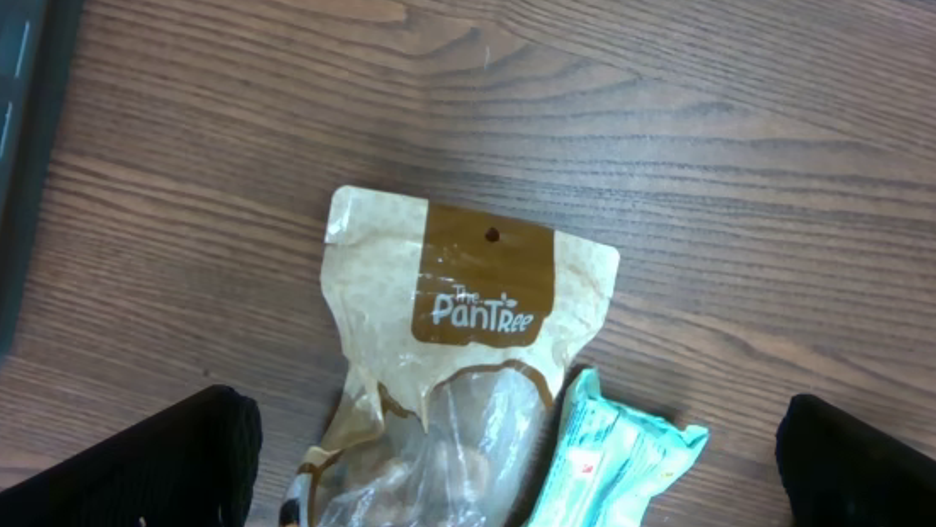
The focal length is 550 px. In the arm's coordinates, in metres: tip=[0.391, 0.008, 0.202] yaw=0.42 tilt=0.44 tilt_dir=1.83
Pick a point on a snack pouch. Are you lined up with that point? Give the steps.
Snack pouch: at (468, 291)
Going straight down, the gripper lands at: (485, 291)
Gap right in the image: about -0.008 m
Gap up in the image: about 0.000 m
Image right, in the arm's axes = (cos(yaw), sin(yaw)) = (cos(0.42), sin(0.42)) = (0.913, 0.408)
Image up, in the arm's axes = (-sin(yaw), cos(yaw)) = (-0.408, 0.913)
Move = gap right * image right + gap up * image up = -0.008 * (0.913, 0.408) + 0.000 * (-0.408, 0.913) = (-0.007, -0.003) m
Target = tip + move = (0.391, 0.008) + (-0.007, -0.003) = (0.384, 0.005) m
Length of the move = sqrt((-0.007)^2 + (-0.003)^2) = 0.008 m
Lined up (within 0.02 m)? 0.008 < 0.02, so yes
